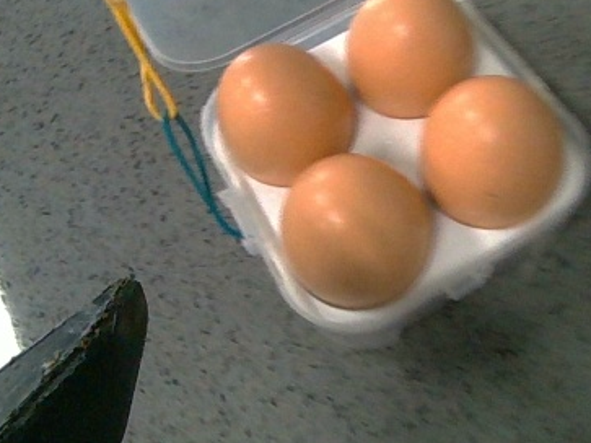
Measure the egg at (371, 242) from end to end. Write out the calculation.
Physical size ≈ 4.1 cm
Opposite edges: (290, 192), (419, 272)
Size in pixels = √((419 − 290)² + (272 − 192)²) = 152 px
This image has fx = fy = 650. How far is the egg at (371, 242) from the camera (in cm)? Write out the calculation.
Distance from the camera = focal length × physical size ÷ size in pixels = 650 × 4.1 ÷ 152 = 17.5 cm
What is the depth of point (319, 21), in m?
0.223
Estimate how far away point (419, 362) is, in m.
0.201
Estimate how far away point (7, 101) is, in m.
0.279
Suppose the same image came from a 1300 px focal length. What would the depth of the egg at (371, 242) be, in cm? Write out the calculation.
Distance from the camera = focal length × physical size ÷ size in pixels = 1300 × 4.1 ÷ 152 = 35.1 cm
